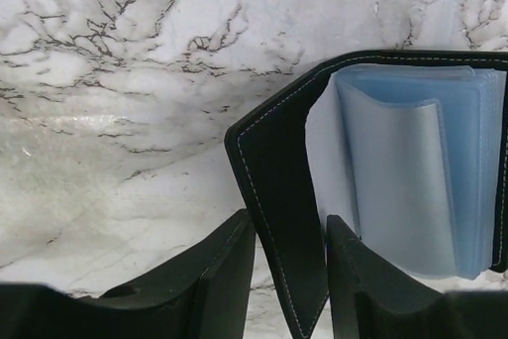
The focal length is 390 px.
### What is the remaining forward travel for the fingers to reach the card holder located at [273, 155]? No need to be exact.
1 centimetre

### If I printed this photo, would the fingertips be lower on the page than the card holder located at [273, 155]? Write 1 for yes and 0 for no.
1

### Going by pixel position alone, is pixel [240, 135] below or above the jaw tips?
above

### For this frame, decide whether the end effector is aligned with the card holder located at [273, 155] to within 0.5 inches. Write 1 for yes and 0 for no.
0

